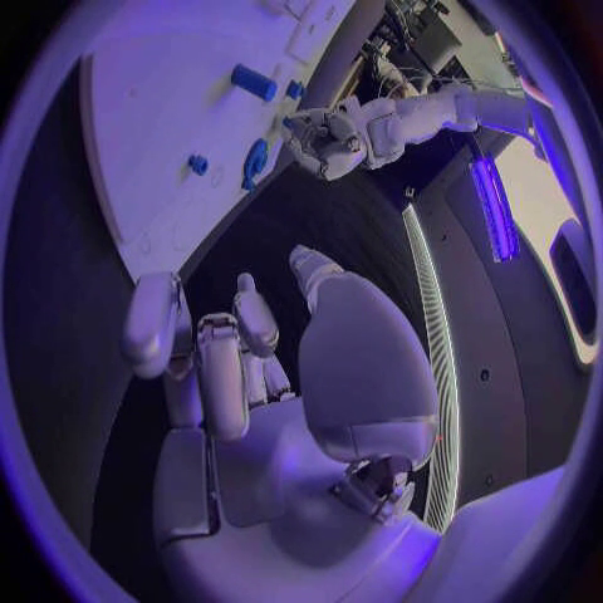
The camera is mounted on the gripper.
* **measured distance the surface at <259, 158> to the surface at <263, 141> (centimetres):** 2.6
* **depth reading for the surface at <263, 141> (centimetres):** 23.5
* **depth of the surface at <161, 209> (centimetres):** 11.4
* **real distance the surface at <177, 225> to the surface at <263, 123> (centimetres):** 18.0
* **the surface at <161, 209> to the surface at <271, 111> straight line (centimetres):** 21.2
